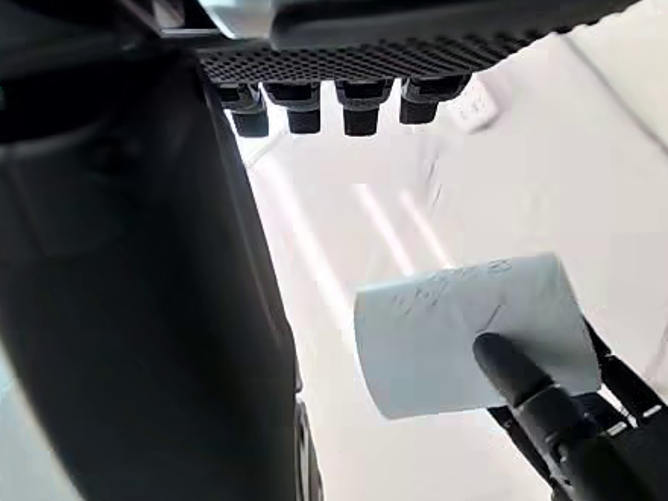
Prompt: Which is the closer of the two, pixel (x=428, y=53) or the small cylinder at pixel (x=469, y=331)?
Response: Pixel (x=428, y=53) is closer.

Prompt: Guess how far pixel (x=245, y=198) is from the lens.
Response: It's 6.7 cm away.

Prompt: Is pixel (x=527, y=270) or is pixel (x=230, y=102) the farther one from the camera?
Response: The more distant is pixel (x=527, y=270).

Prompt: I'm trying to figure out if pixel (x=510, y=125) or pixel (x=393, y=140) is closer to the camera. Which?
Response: That would be pixel (x=510, y=125).

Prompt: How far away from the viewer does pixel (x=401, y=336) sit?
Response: That's 24.7 cm.

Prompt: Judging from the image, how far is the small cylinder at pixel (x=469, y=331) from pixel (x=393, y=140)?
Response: Roughly 74.0 cm.

